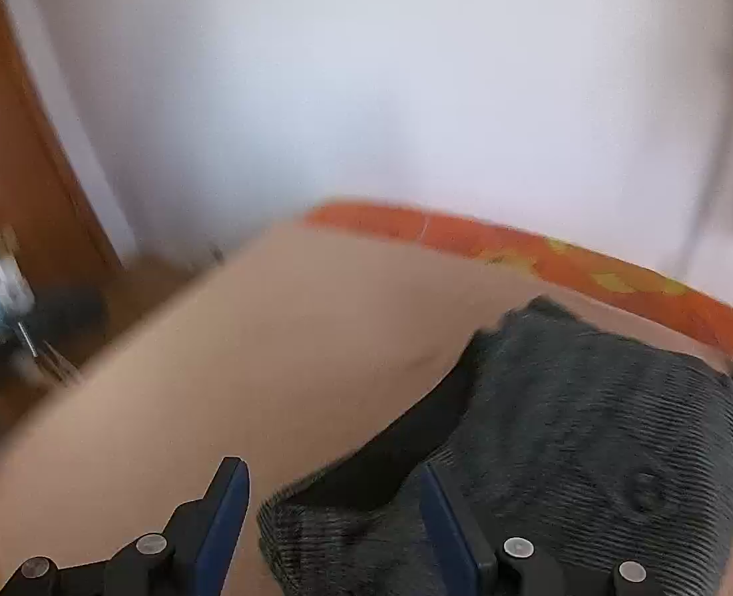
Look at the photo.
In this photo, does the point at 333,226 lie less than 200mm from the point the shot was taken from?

No

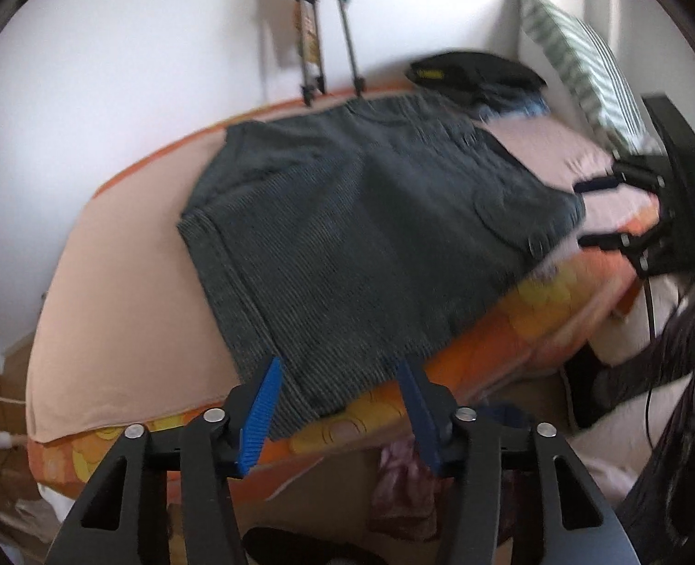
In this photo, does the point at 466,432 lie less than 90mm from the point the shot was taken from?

Yes

